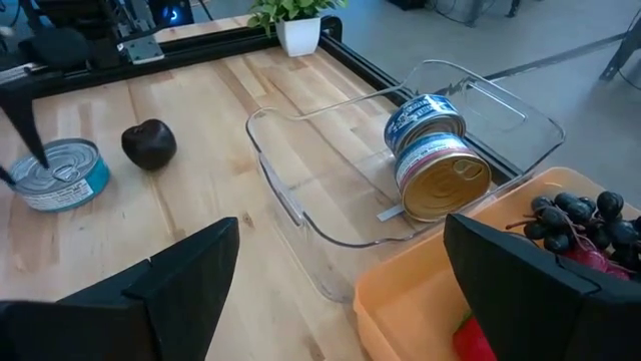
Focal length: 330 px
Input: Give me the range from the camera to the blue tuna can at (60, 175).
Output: 33.3 cm
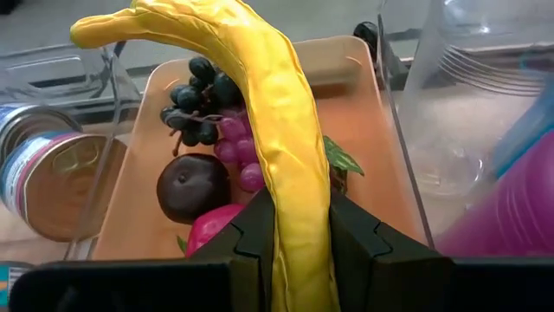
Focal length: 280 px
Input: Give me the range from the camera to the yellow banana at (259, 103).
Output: 10.0 cm
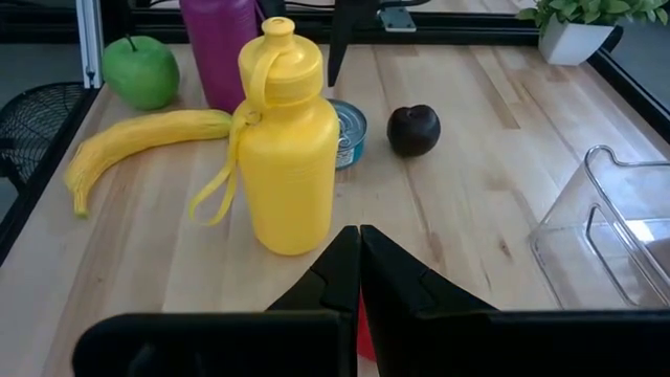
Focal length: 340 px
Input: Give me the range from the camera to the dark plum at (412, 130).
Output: 35.7 cm
